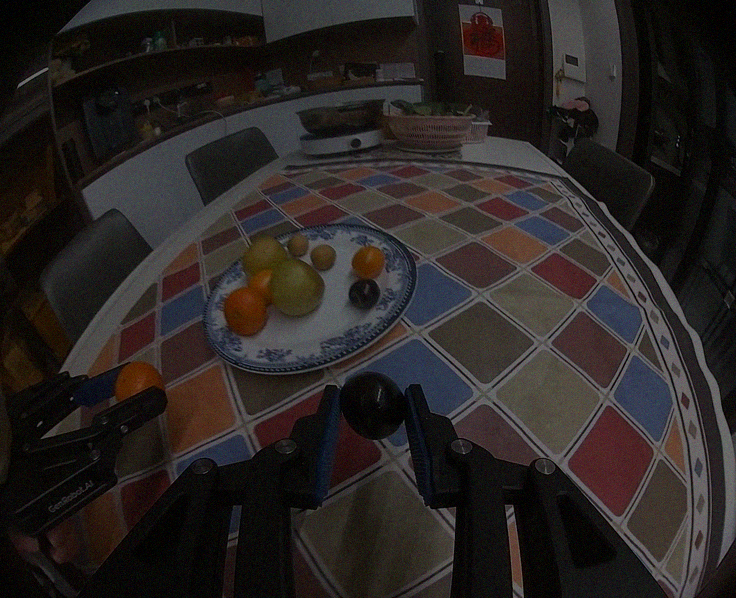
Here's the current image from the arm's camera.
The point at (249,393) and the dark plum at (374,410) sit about 13.7 cm from each other.
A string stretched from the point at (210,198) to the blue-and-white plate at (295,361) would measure 78.2 cm.
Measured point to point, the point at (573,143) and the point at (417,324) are 206.5 cm apart.
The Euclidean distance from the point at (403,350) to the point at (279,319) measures 11.6 cm.
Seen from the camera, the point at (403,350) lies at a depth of 21.8 cm.
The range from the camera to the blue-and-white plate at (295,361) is 20.4 cm.
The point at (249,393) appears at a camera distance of 20.1 cm.
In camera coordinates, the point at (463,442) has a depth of 8.0 cm.
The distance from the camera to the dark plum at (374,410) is 10.6 cm.
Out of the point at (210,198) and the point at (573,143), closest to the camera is the point at (210,198).
